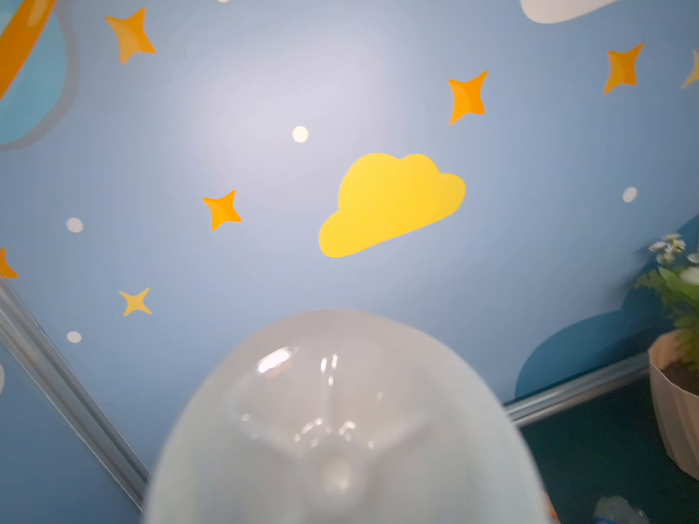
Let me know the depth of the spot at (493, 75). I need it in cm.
~44.8 cm
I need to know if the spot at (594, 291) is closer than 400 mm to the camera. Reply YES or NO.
NO
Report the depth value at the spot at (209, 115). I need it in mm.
~389 mm
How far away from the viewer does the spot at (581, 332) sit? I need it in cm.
~61.6 cm
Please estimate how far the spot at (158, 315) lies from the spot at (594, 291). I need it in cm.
~78.9 cm
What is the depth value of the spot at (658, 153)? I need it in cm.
~53.4 cm
